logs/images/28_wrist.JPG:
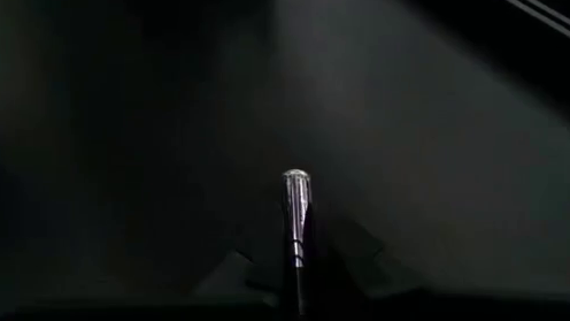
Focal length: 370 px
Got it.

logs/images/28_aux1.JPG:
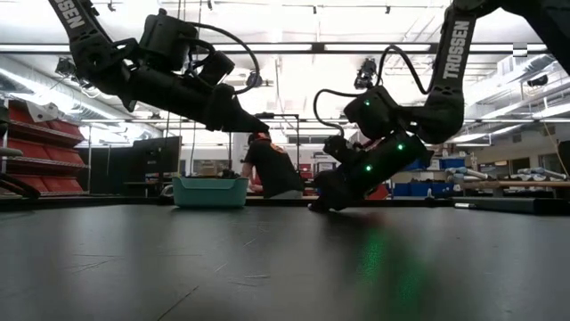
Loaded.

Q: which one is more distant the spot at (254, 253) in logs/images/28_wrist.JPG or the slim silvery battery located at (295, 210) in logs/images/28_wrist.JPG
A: the slim silvery battery located at (295, 210) in logs/images/28_wrist.JPG
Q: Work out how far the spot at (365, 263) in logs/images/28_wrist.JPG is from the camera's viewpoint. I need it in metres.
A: around 0.070 m
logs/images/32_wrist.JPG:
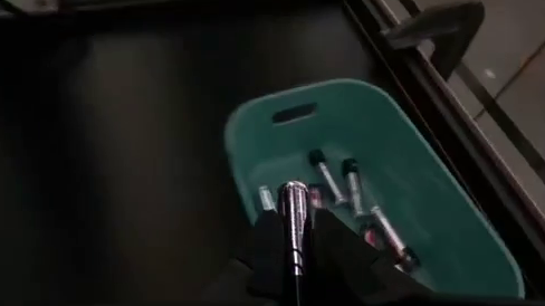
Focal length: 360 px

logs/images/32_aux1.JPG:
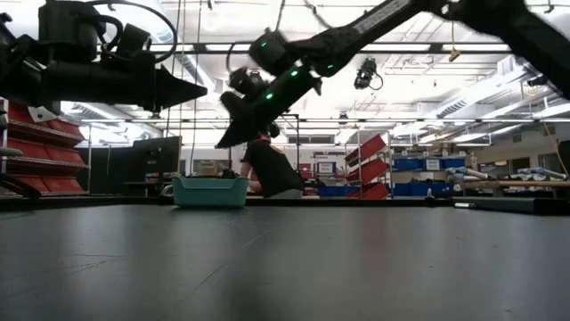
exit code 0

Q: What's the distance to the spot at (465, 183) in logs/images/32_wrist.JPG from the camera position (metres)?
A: around 0.273 m
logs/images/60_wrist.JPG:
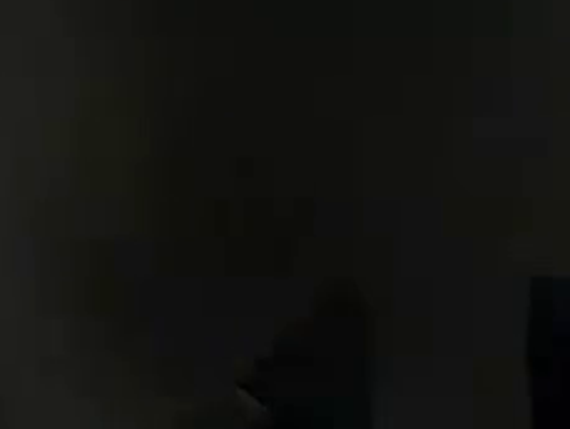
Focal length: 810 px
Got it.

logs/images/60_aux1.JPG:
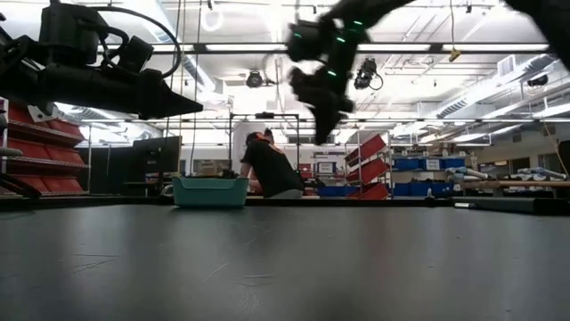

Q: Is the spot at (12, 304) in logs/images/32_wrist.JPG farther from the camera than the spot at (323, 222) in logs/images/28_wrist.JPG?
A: yes
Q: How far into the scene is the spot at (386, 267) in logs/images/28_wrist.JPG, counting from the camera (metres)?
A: around 0.070 m
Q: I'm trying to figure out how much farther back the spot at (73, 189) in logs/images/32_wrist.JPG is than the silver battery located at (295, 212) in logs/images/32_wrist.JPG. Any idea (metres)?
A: around 0.149 m
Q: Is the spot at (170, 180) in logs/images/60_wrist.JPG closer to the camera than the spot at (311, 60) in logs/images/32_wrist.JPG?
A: yes
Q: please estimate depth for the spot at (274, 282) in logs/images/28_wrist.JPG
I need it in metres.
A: around 0.063 m
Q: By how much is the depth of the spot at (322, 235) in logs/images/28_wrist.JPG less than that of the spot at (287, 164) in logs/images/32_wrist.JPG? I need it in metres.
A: 0.165 m
